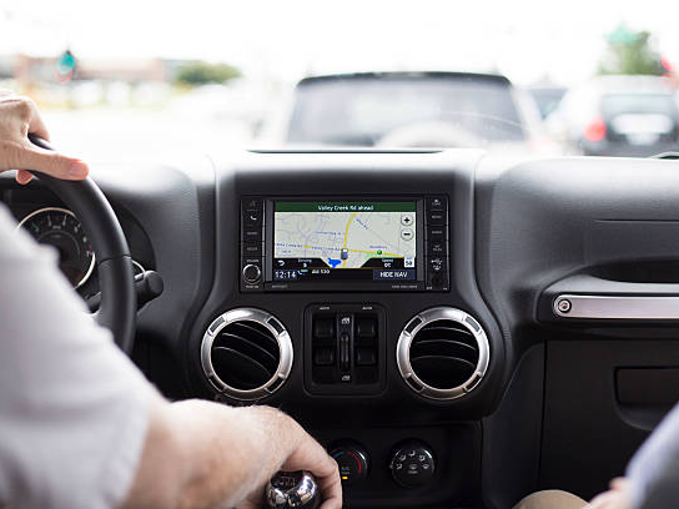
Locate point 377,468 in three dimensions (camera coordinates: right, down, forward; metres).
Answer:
(0.10, 0.55, 2.29)

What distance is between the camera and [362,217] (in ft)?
6.87

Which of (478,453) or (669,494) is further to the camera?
(478,453)

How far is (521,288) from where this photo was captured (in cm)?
214

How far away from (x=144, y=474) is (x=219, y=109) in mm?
16296

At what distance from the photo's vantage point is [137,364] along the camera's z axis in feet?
7.38

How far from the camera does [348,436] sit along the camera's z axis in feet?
7.46

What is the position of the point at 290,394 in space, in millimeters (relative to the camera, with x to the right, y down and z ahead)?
(-119, 339, 2135)

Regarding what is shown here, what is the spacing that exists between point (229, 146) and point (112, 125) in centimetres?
496

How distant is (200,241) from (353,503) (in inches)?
31.0

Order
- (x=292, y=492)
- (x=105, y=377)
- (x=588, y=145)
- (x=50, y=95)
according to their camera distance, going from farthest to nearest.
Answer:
1. (x=588, y=145)
2. (x=50, y=95)
3. (x=292, y=492)
4. (x=105, y=377)

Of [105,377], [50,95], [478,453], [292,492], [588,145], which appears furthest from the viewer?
[588,145]

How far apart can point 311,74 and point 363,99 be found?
32 cm

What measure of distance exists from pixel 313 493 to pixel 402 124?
2.27m

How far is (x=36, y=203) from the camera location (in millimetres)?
2204

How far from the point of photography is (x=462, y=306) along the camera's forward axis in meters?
2.11

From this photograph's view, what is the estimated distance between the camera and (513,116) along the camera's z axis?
13.3ft

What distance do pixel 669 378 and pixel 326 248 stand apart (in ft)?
3.03

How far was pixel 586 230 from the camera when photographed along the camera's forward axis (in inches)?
83.1

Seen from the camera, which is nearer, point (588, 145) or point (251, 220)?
point (251, 220)

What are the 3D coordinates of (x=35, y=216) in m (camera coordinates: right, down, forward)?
(-0.75, -0.09, 2.19)

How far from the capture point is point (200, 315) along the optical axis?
2.14 metres

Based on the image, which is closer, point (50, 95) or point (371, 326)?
point (371, 326)
